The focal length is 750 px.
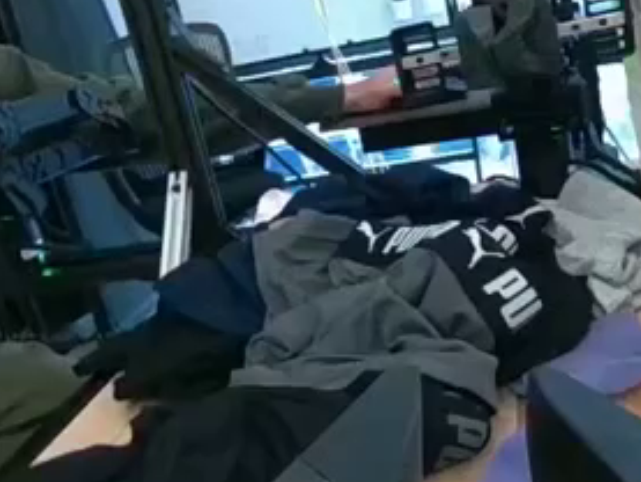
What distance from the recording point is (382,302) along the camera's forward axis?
47.9 centimetres

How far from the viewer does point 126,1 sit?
29.21 inches

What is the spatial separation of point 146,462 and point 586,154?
533 mm

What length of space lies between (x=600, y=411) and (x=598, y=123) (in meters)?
0.735

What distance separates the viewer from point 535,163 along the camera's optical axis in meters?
0.699

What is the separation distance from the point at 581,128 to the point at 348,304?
14.09 inches

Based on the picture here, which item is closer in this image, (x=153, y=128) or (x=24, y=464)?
(x=24, y=464)

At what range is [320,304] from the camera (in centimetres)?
52.1

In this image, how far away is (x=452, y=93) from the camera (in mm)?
586

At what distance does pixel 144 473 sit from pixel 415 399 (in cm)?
34.1

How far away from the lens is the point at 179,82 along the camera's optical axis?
769mm

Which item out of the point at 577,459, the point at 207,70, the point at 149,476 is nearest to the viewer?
the point at 577,459

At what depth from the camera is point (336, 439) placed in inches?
3.13

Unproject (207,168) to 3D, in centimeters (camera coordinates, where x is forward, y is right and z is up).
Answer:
(81.0, -11.5, 7.5)

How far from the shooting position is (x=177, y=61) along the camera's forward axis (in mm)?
761

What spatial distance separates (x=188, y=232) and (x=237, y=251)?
18.3 centimetres

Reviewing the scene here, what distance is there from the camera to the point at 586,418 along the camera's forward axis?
8.2 cm

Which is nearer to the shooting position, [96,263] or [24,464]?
[24,464]

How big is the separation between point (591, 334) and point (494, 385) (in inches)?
3.67

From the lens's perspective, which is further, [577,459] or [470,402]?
[470,402]

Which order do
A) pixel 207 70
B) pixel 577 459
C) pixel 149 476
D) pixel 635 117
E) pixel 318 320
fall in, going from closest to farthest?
1. pixel 577 459
2. pixel 149 476
3. pixel 318 320
4. pixel 635 117
5. pixel 207 70

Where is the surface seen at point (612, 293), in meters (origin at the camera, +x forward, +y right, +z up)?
(0.503, 0.204, -0.036)

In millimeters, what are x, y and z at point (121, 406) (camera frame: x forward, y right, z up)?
(561, -142, -121)
